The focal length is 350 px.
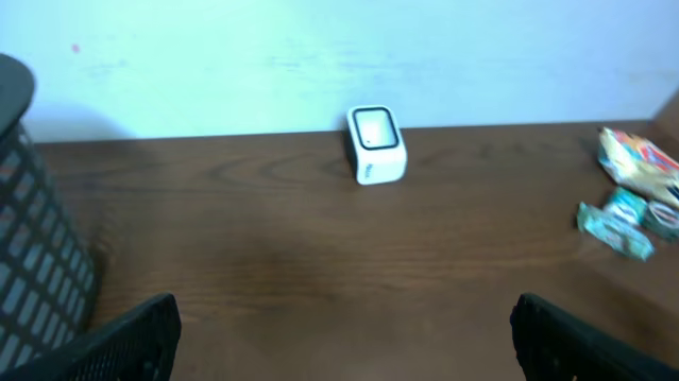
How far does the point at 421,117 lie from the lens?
71.7cm

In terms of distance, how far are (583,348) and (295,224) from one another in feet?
1.603

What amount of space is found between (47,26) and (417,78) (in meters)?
0.566

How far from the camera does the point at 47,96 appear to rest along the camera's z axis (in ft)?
1.745

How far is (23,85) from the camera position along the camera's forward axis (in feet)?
0.838

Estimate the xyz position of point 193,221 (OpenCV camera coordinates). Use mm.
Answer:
(-220, 47, 522)

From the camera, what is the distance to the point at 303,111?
25.53 inches

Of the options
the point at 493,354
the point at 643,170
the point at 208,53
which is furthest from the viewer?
the point at 643,170

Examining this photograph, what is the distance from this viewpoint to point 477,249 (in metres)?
0.548

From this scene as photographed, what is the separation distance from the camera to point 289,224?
0.539 meters

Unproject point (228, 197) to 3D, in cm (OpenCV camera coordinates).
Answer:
(-17.8, 1.2, 55.8)

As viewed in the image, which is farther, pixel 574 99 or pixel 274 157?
pixel 574 99

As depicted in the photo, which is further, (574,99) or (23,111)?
(574,99)

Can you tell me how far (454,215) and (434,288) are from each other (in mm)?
148

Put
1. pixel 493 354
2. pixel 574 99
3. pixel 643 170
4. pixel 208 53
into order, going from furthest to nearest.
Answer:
1. pixel 574 99
2. pixel 643 170
3. pixel 208 53
4. pixel 493 354

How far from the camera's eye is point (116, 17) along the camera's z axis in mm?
470

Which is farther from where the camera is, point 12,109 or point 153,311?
point 12,109

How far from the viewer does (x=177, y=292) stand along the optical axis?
44.8 centimetres

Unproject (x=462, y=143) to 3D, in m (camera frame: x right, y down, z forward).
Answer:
(0.258, -0.098, 0.721)

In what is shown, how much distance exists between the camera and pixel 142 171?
1.884 feet

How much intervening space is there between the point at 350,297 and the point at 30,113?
1.901 feet

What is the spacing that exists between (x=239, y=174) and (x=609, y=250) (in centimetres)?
64.5

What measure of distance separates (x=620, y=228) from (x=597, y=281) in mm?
102
